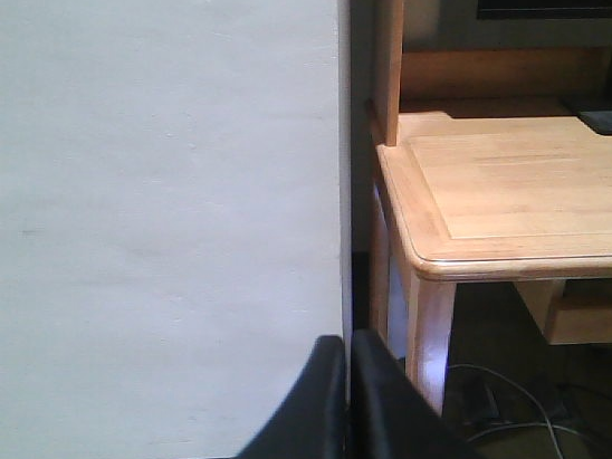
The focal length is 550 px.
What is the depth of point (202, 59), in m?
0.687
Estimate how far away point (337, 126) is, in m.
0.743
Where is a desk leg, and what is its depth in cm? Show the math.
Location: (430, 300)
Endpoints: (408, 342), (448, 346)
Apparent size = √((448 − 408)² + (346 − 342)²) = 40 px
Actual size ≈ 4.2 cm
Depth = focal length × actual size / apparent size = 550 × 4.2 / 40 = 57.8 cm
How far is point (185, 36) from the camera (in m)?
0.672
